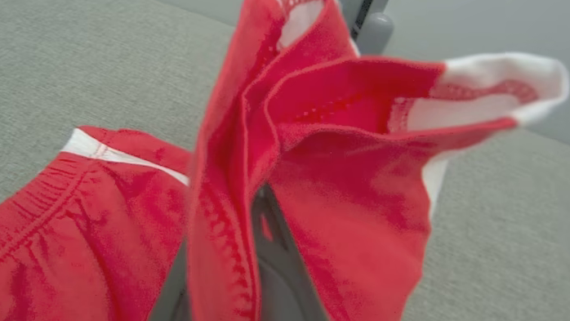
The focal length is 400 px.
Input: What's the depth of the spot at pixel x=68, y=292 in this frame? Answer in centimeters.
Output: 13.8
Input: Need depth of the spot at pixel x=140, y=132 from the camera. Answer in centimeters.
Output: 21.1
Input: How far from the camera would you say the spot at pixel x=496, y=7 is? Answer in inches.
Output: 19.2
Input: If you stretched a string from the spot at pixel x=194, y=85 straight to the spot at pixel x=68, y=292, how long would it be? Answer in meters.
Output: 0.163
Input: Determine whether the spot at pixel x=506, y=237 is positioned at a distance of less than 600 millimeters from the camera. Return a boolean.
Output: true
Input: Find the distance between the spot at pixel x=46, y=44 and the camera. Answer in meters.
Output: 0.264
